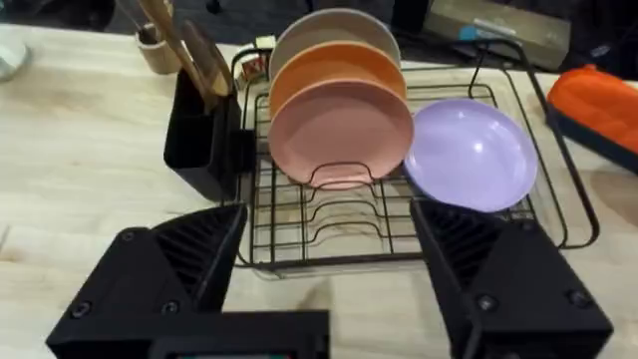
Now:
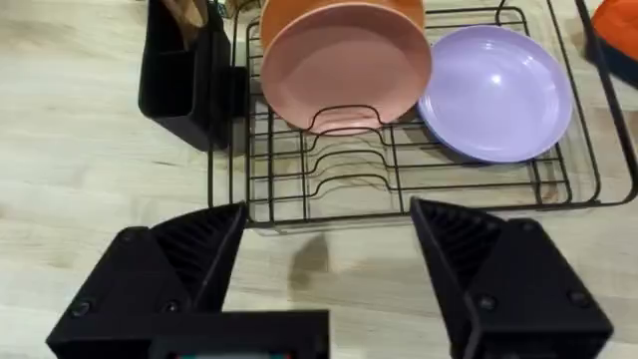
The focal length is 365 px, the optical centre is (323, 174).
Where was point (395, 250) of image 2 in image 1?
[387, 294]
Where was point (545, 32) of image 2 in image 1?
[511, 105]
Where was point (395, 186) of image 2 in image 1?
[386, 234]
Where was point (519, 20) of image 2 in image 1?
[488, 95]
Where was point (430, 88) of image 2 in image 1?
[413, 149]
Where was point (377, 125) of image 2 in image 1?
[369, 179]
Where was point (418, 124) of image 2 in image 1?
[404, 180]
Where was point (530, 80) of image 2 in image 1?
[500, 143]
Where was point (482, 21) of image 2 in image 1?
[457, 95]
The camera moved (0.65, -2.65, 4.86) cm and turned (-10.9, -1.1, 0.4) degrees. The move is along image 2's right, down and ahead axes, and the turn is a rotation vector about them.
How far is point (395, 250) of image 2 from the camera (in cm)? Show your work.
Match in image 1: (387, 294)
Lens distortion: small
Corrected for the turn = (387, 294) rotated by (10.9, 1.1, -0.4) degrees = (392, 221)
Shift in y = 221 − 250 = -29 px
Pixels from centre = 221 − 174 = 47 px
Depth = (focal length × move down − pixels from centre × move ahead) / shift = (365 × (-2.65) − 47 × 4.86) / (-29) = (-967.25 − 228.42) / (-29) = -1195.67 / (-29) = 41.2 cm
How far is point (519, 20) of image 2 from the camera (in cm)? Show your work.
Match in image 1: (488, 95)
Lens distortion: small
Corrected for the turn = (488, 95) rotated by (10.9, 1.1, -0.4) degrees = (506, 16)
Shift in x = 506 − 519 = -13 px
Pixels from centre = 506 − 323 = 183 px
Depth = (focal length × move right − pixels from centre × move ahead) / shift = (365 × 0.65 − 183 × 4.86) / (-13) = (237.25 − 889.38) / (-13) = -652.13 / (-13) = 50.2 cm
